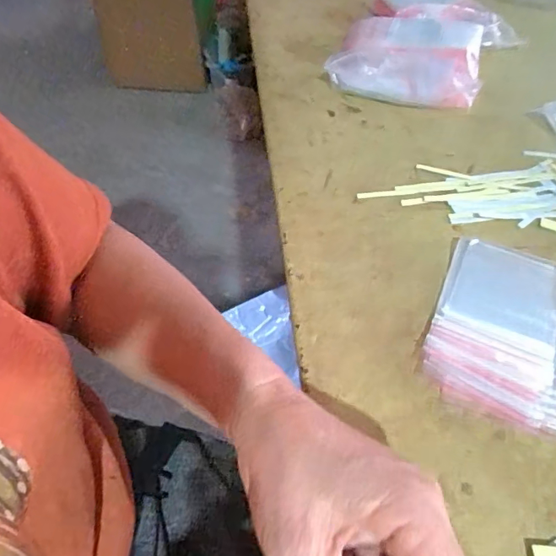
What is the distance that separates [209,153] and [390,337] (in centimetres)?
147.9

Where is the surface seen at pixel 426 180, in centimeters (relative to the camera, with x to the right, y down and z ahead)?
(13.3, -8.8, 42.1)

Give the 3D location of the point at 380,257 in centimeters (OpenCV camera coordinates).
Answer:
(7.9, -1.6, 36.8)

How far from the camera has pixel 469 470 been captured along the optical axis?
0.266 meters

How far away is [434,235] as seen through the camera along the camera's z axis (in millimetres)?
377

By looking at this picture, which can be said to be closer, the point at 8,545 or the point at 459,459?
the point at 8,545

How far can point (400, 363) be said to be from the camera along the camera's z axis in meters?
0.310

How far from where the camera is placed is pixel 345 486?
185mm

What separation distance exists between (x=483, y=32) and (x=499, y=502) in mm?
531

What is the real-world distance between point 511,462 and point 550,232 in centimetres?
19.6

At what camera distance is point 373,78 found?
525 millimetres

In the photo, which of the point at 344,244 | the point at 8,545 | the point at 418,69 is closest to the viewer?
the point at 8,545

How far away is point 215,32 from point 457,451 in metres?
1.793

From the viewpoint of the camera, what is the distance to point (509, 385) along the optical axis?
0.290m

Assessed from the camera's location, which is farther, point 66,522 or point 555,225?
point 555,225

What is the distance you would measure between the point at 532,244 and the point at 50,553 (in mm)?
369

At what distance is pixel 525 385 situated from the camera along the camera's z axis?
0.289m

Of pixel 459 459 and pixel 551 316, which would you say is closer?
pixel 459 459

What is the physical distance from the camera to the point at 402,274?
0.354 m

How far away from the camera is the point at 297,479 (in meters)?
0.187

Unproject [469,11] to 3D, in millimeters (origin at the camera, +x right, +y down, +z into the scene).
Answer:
(239, -333, 576)

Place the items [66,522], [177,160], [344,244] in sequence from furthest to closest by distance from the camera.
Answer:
1. [177,160]
2. [344,244]
3. [66,522]

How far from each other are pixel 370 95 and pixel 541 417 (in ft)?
1.229
